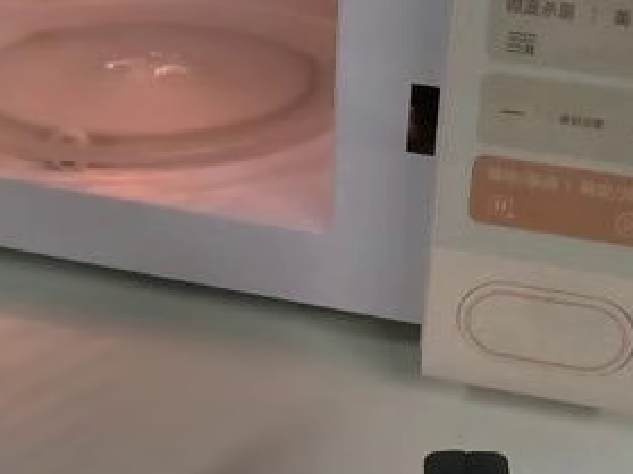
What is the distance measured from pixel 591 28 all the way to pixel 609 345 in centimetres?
10.6

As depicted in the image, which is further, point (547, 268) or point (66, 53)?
point (66, 53)

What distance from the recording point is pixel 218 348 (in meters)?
0.348

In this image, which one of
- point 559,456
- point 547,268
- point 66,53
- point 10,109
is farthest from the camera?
point 66,53

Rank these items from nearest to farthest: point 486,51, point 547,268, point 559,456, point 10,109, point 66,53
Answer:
point 486,51
point 547,268
point 559,456
point 10,109
point 66,53

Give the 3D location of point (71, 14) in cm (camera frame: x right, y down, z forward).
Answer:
(-14.6, -13.5, 54.9)

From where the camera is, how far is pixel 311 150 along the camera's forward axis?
15.57 inches

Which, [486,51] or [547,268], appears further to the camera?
[547,268]

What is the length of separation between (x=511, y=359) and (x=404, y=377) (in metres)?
0.050

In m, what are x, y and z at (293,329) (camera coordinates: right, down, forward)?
(-0.008, 0.036, 0.358)

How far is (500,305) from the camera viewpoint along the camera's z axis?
290 mm

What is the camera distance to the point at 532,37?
9.67 inches

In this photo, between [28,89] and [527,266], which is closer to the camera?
[527,266]

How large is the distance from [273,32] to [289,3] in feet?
0.187

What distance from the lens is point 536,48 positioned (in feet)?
0.810

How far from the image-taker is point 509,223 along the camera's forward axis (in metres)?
0.275

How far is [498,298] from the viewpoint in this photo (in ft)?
0.949

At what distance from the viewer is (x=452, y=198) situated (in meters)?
0.277

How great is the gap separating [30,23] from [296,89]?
17.6 centimetres

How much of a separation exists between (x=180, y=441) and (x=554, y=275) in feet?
0.439

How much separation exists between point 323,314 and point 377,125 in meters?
0.112

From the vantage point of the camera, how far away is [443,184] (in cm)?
27.6

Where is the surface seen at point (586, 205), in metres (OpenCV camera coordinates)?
(0.082, -0.010, 0.264)
